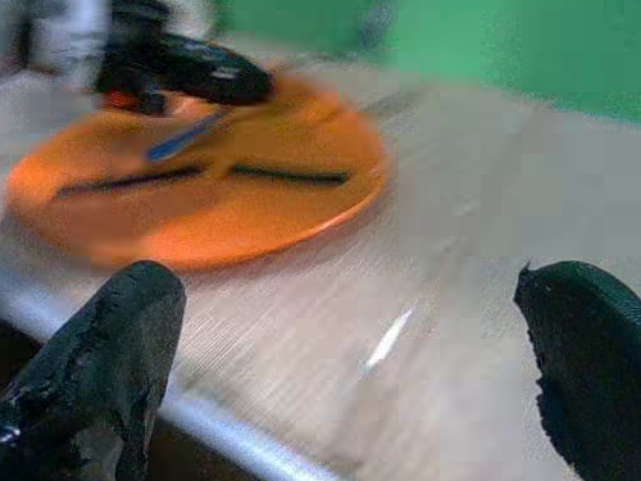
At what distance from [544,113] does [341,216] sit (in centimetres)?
18.8

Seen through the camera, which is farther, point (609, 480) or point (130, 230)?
point (130, 230)

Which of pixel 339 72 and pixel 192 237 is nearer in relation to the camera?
pixel 192 237

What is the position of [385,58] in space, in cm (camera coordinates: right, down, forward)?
(5.7, -15.9, 45.1)

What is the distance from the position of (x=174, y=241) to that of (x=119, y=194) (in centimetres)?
6.5

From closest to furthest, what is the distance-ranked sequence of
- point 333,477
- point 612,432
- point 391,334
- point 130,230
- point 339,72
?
1. point 612,432
2. point 333,477
3. point 391,334
4. point 130,230
5. point 339,72

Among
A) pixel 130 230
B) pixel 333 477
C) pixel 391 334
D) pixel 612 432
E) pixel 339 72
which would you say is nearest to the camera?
pixel 612 432

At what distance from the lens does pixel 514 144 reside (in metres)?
0.335

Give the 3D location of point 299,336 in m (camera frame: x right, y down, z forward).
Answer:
(-0.009, 0.041, 0.221)

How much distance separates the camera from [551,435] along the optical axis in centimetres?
8.7

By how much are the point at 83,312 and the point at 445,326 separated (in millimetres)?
174

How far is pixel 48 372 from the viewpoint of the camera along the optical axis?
63mm

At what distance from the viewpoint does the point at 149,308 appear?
0.082 m

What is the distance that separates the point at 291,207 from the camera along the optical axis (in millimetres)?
282

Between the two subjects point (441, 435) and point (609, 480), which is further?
point (441, 435)

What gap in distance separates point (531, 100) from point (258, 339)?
0.280 m

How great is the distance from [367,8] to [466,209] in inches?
9.53

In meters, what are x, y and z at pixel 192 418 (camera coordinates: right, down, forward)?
(-0.048, 0.067, 0.196)

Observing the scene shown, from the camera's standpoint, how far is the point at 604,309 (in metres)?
0.076

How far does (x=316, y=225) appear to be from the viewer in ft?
0.879

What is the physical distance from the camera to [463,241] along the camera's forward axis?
0.866 feet

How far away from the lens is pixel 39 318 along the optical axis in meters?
0.235

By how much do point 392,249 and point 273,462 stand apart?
0.119 m
